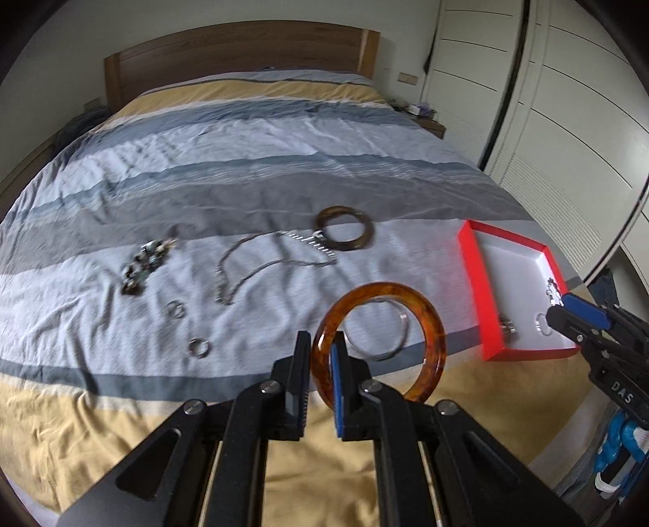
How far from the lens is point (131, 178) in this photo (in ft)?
1.301

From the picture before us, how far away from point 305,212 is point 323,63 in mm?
1519

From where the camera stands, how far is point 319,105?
0.881 meters

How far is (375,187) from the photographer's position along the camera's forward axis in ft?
1.356

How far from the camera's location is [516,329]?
0.251m

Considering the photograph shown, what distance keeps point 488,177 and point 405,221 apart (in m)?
0.476

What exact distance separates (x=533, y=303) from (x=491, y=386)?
18.3cm

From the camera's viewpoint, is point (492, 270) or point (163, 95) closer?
point (492, 270)

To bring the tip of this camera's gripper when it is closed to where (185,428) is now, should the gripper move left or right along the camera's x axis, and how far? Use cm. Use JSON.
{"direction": "left", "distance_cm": 3.7}

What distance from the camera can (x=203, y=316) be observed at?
0.227 meters

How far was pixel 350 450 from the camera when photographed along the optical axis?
6.40 inches

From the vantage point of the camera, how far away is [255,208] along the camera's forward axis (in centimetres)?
34.4

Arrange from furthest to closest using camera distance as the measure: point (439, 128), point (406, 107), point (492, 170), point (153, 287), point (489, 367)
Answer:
point (406, 107)
point (439, 128)
point (492, 170)
point (153, 287)
point (489, 367)

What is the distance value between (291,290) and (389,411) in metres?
0.204

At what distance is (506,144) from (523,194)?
1.022 ft

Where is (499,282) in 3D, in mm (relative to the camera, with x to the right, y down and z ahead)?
(262, 14, 298)

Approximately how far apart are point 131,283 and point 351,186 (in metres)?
0.364

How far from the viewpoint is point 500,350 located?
201 millimetres

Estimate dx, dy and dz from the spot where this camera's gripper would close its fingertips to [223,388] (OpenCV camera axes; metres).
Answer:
(-0.083, 0.064, 0.055)

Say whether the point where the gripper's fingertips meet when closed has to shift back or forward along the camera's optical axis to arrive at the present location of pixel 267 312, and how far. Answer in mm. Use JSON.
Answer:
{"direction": "forward", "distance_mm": 110}

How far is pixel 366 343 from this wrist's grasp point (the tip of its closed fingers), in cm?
11.3

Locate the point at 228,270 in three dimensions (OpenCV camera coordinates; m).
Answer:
(-0.104, -0.003, 0.268)

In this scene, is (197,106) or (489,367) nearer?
(489,367)

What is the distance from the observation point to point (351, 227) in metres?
0.330

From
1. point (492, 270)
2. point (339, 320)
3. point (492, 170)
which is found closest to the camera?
point (339, 320)

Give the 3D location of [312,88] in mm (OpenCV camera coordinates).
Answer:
(-47, -942, 1015)

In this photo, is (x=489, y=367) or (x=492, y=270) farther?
(x=492, y=270)
